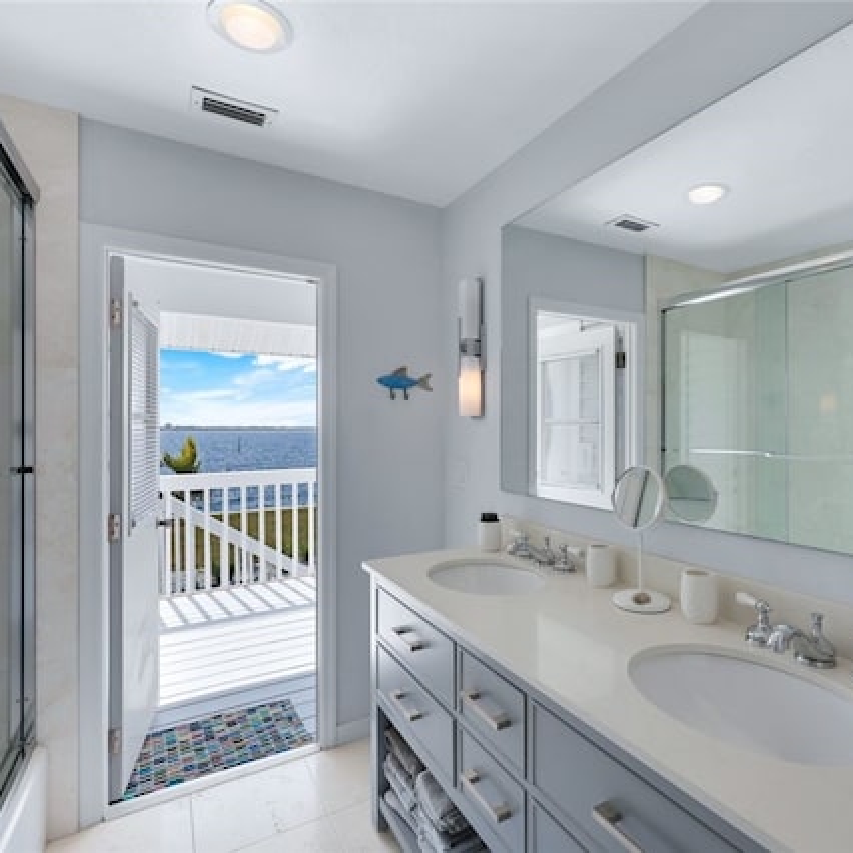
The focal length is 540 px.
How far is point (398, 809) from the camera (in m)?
1.74
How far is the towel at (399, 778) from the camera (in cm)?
171.0
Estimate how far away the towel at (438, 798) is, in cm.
148.5
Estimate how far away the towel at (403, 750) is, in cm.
175.7
